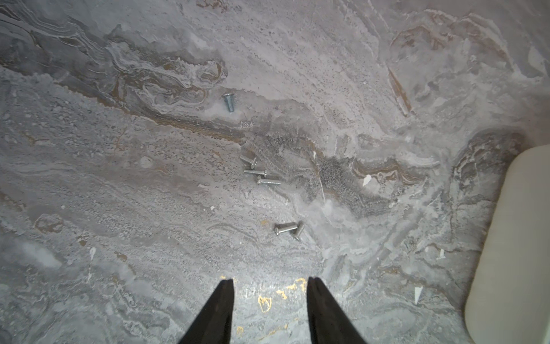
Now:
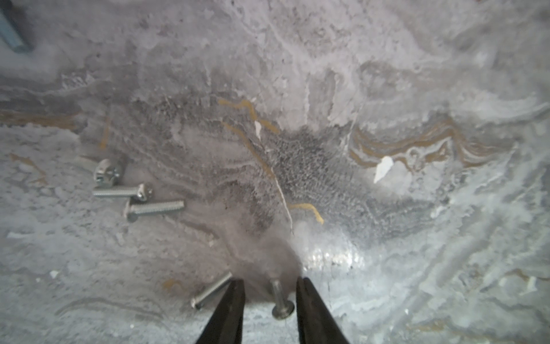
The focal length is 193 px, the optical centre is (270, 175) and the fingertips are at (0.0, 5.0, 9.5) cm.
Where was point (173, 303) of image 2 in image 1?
[263, 233]
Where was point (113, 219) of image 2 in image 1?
[245, 185]
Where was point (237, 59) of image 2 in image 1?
[310, 125]
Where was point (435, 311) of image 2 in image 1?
[393, 261]
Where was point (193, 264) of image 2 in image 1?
[276, 213]
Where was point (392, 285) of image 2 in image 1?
[370, 241]
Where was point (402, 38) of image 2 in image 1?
[375, 126]
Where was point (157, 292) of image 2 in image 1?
[257, 225]
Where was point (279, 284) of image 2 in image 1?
[315, 231]
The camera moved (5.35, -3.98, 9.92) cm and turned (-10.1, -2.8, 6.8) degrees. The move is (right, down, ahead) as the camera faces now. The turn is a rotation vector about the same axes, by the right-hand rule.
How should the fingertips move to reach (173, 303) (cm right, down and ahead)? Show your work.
In image 1: (263, 233)
Lens distortion: small
Without the rotation = (263, 233) rotated by (10.1, 2.8, -6.8) degrees = (277, 197)
Shift in y = 197 - 303 = -106 px
Pixels from centre = 197 - 175 = 22 px
Depth = (focal length * move down - pixels from centre * move ahead) / shift = (193 * (-3.98) - 22 * 9.92) / (-106) = (-768.14 - 218.24) / (-106) = -986.38 / (-106) = 9.3 cm
Right of the camera ~ -4.7 cm
Down from the camera ~ 5.8 cm
From the fingertips = (right, down, depth) - fingertips = (-4.7, 5.8, 9.3) - (0.0, 5.0, 9.5) = (-4.7, 0.8, -0.2) cm
Would the fingertips close on that exact spot? maybe
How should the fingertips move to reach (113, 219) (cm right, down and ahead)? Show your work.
In image 1: (245, 185)
Lens distortion: small
Without the rotation = (245, 185) rotated by (10.1, 2.8, -6.8) degrees = (254, 153)
Shift in x = 254 - 113 = 141 px
Pixels from centre = 254 - 270 = -16 px
Depth = (focal length * move right - pixels from centre * move ahead) / shift = (193 * 5.35 - (-16) * 9.92) / 141 = (1032.55 - (-158.72)) / 141 = 1191.27 / 141 = 8.4 cm
Right of the camera = (x - centre x) * depth / focal length = (113 - 270) * 8.4 / 193 = -6.8 cm
Down from the camera = (y - centre y) * depth / focal length = (219 - 175) * 8.4 / 193 = 1.9 cm
From the fingertips = (right, down, depth) - fingertips = (-6.8, 1.9, 8.4) - (0.0, 5.0, 9.5) = (-6.8, -3.1, -1.1) cm
Would the fingertips close on that exact spot? no
